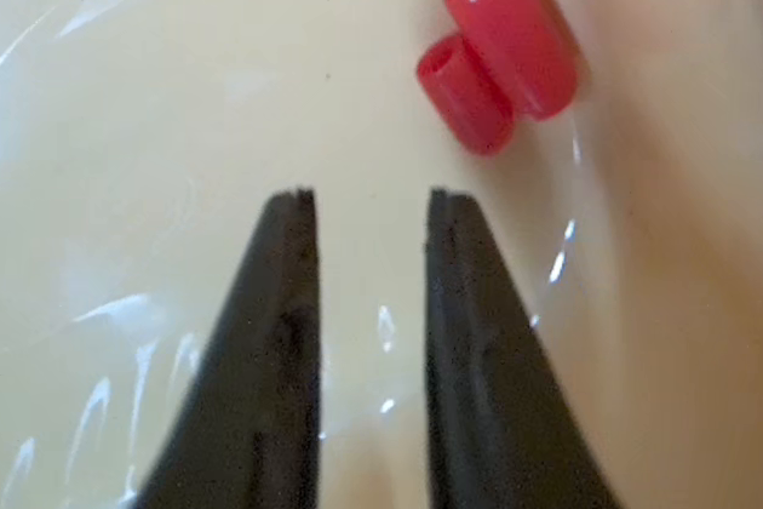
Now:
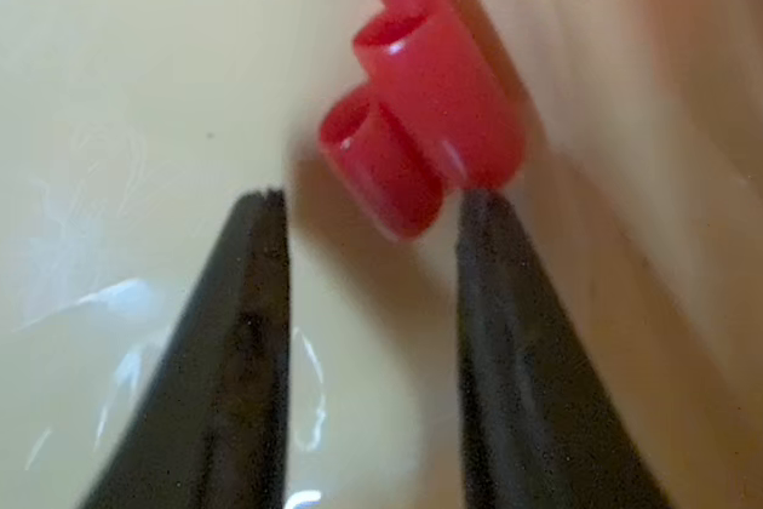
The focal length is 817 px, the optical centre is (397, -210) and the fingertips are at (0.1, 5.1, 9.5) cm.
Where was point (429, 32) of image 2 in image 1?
out of view
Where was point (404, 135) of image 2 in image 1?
[483, 69]
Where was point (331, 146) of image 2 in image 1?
[426, 76]
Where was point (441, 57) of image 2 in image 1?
[510, 7]
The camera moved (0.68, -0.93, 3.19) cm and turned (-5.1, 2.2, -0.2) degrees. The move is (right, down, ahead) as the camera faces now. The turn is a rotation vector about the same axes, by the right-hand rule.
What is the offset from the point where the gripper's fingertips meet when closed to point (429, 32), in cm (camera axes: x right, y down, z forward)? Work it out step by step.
In image 1: out of view, so can't triangulate
Depth by eye ≈ 9.3 cm
Right of the camera ≈ 0.4 cm
Down from the camera ≈ 2.6 cm
Offset = (right, down, depth) - fingertips = (0.4, 2.6, 9.3) - (0.1, 5.1, 9.5) = (0.3, -2.5, -0.2) cm
Between the fingers? no
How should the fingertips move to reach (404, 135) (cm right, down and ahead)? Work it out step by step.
In image 1: (483, 69)
Lens distortion: small
Corrected for the turn = (483, 69) rotated by (5.1, -2.2, 0.2) degrees = (449, -11)
Disparity in y = -11 - 135 = -146 px
Pixels from centre = -11 - (-210) = 199 px
Depth = (focal length * move down - pixels from centre * move ahead) / disparity = (817 * (-0.93) - 199 * 3.19) / (-146) = (-759.81 - 634.81) / (-146) = -1394.62 / (-146) = 9.6 cm
Right of the camera ≈ 0.1 cm
Down from the camera ≈ 3.8 cm
Offset = (right, down, depth) - fingertips = (0.1, 3.8, 9.6) - (0.1, 5.1, 9.5) = (0.0, -1.3, 0.1) cm
Between the fingers? maybe
